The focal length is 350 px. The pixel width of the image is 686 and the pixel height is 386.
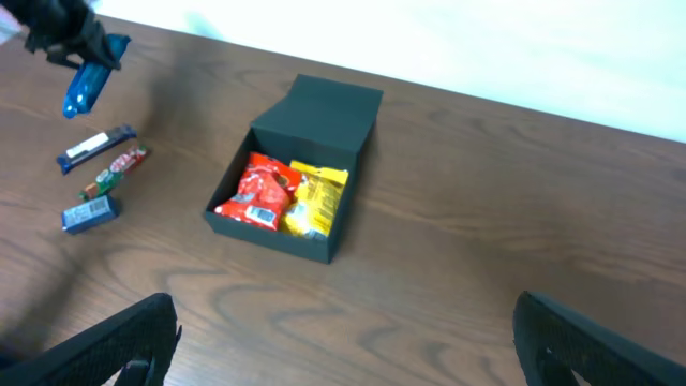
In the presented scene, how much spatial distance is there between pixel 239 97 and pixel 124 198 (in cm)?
30.9

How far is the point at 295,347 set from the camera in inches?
19.53

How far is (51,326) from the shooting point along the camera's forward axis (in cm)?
50.5

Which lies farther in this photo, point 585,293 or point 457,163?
point 457,163

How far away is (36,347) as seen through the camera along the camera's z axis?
48.9 centimetres

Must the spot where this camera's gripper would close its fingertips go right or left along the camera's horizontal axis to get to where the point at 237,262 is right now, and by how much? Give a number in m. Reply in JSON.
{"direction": "left", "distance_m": 0.165}

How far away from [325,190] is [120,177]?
385mm

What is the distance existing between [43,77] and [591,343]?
1.056 metres

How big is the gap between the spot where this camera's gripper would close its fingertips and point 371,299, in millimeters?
461

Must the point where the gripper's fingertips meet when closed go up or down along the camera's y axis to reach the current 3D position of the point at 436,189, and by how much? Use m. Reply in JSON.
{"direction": "up", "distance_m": 0.039}

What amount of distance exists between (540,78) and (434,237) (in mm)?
416

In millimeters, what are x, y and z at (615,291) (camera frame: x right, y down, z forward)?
(440, 159, 547)

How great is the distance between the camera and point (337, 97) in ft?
2.501

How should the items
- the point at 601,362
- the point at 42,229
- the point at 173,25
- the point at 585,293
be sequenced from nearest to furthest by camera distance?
the point at 601,362
the point at 585,293
the point at 42,229
the point at 173,25

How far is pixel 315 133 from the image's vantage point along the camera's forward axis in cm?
61.6

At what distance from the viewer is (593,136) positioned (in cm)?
72.0

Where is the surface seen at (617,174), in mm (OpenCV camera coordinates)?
(542, -33, 669)

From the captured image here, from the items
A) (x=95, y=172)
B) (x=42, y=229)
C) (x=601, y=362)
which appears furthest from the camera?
(x=95, y=172)

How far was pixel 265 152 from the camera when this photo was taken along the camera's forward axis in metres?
0.662

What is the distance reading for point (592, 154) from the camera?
69.4cm

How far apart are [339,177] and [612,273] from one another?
18.86 inches

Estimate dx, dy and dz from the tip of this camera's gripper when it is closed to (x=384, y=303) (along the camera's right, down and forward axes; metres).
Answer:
(0.069, 0.138, 0.437)

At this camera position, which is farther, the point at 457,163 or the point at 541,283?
the point at 457,163

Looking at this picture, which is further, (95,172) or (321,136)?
(95,172)

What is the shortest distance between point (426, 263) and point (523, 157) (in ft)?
1.033

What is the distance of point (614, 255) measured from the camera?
22.83 inches

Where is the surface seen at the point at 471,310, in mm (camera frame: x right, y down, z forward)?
(201, 182, 528)
